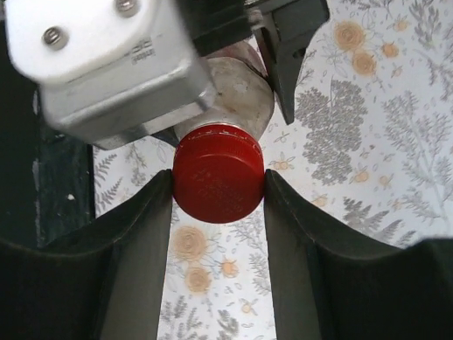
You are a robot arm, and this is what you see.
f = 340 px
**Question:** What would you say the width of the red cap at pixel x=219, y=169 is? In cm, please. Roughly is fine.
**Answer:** 4 centimetres

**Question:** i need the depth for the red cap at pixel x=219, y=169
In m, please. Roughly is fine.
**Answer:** 0.14 metres

